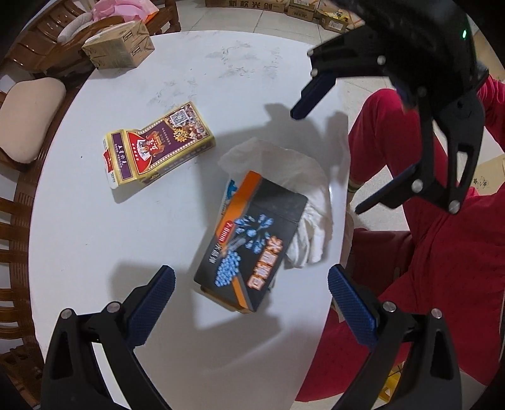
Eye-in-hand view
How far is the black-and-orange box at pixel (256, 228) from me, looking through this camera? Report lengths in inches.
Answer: It's roughly 5.1 in from the lens.
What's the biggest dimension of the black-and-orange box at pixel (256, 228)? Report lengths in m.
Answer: 0.094 m or so.
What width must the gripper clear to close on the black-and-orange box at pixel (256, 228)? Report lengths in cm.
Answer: Around 4.9 cm, I'd say.
